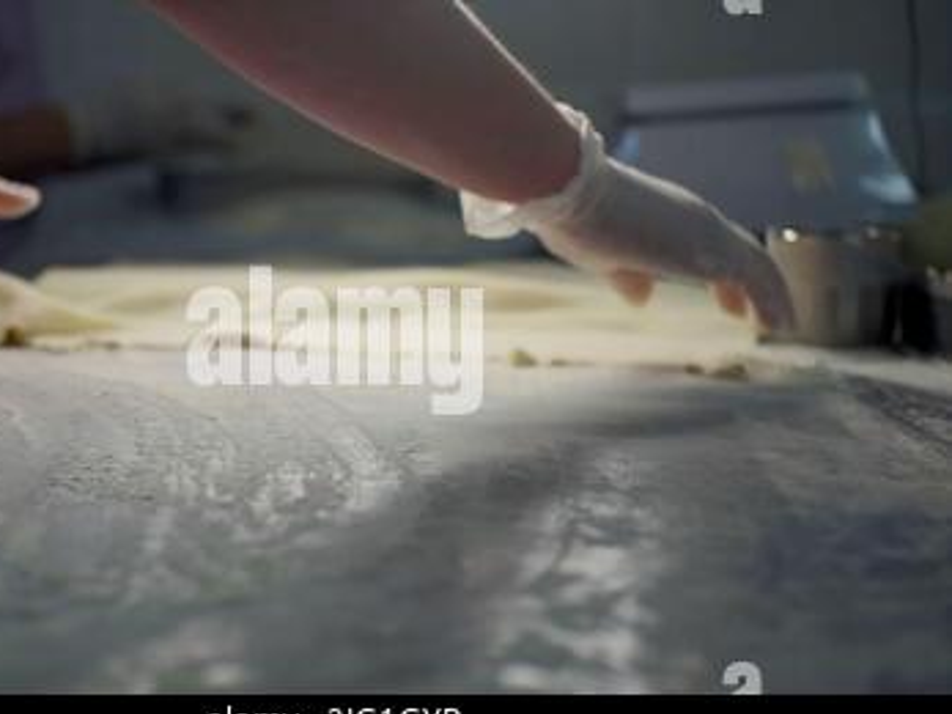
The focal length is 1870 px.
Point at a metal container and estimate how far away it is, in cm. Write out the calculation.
Location: (840, 284)
Endpoints: (769, 237), (895, 319)
Size in the image = sqrt((895 - 769)^2 + (319 - 237)^2) = 150 px
True size ≈ 9.9 cm
Distance from the camera = focal length * true size / size in the image = 1870 * 9.9 / 150 = 123.4 cm
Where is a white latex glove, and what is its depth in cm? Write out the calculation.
Location: (640, 234)
Endpoints: (465, 193), (788, 295)
Size in the image = sqrt((788 - 465)^2 + (295 - 193)^2) = 339 px
True size ≈ 19.1 cm
Distance from the camera = focal length * true size / size in the image = 1870 * 19.1 / 339 = 105.4 cm
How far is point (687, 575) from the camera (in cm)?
80.2
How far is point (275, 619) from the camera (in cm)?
76.9
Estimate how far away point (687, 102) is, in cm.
170.0
